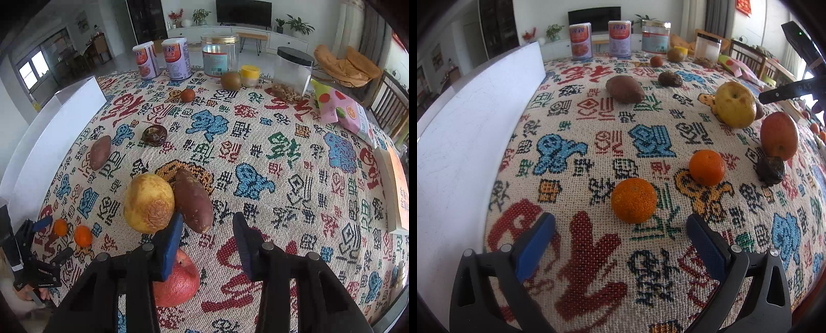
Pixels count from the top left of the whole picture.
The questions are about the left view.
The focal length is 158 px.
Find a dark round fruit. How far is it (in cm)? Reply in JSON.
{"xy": [154, 135], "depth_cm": 23.8}
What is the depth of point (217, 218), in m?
0.19
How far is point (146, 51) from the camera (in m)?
0.31
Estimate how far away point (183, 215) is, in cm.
16.1
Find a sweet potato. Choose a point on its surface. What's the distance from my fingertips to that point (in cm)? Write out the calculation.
Where the fingertips would meet: at (208, 220), depth ≈ 12.9 cm
Sweet potato: at (194, 200), depth ≈ 16.3 cm
Ahead = object depth - fingertip depth = 16.3 - 12.9 = 3.4 cm
Right of the fingertips ≈ -1.4 cm
Down from the fingertips ≈ -1.2 cm
Straight-line distance = √(ahead² + right² + down²) = √(3.4² + (-1.4)² + (-1.2)²) = 3.9 cm
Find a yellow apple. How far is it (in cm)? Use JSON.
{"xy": [149, 202], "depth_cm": 14.5}
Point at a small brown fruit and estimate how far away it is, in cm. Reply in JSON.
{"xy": [188, 95], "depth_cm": 28.9}
